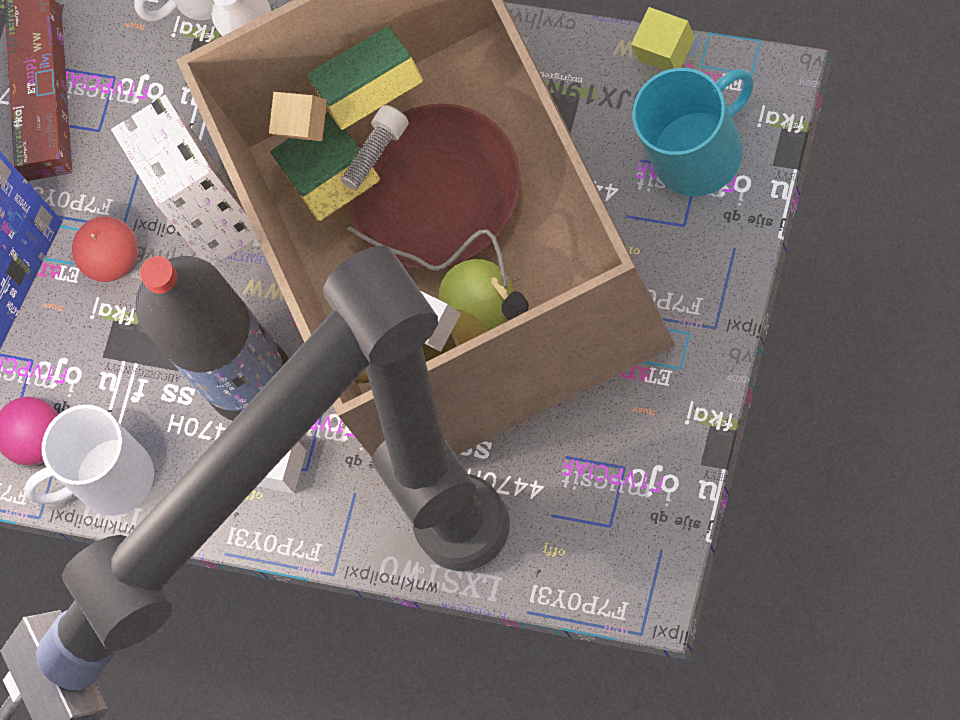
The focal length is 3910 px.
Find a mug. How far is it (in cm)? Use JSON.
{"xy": [691, 128], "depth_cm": 379.1}
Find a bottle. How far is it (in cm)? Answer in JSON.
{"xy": [206, 331], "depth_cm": 357.8}
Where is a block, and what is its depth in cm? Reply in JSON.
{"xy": [662, 40], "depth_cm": 378.6}
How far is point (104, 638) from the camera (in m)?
3.31
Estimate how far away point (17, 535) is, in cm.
462.4
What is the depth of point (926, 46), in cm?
457.2
